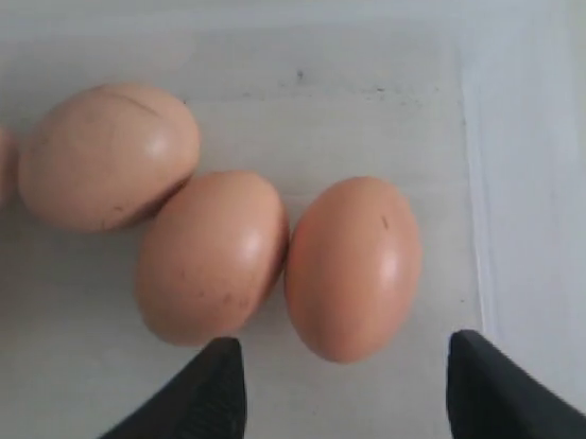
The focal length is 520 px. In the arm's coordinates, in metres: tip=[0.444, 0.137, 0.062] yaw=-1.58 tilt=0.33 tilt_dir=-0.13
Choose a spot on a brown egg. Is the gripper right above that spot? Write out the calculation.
Brown egg: at (352, 268)
Going straight down, the gripper lands at: (336, 340)
Gap right in the image: about 0.004 m
Gap up in the image: about 0.022 m
Image right, in the arm's axes = (cos(yaw), sin(yaw)) = (cos(-1.58), sin(-1.58)) = (-0.009, -1.000)
Image up, in the arm's axes = (-sin(yaw), cos(yaw)) = (1.000, -0.009)
Move = gap right * image right + gap up * image up = 0.004 * (-0.009, -1.000) + 0.022 * (1.000, -0.009) = (0.022, -0.004) m
Goal = tip + move = (0.444, 0.137) + (0.022, -0.004) = (0.466, 0.133) m
Length of the move = sqrt(0.022^2 + (-0.004)^2) = 0.022 m
Lined up (within 0.02 m)? 0.022 >= 0.02, so no
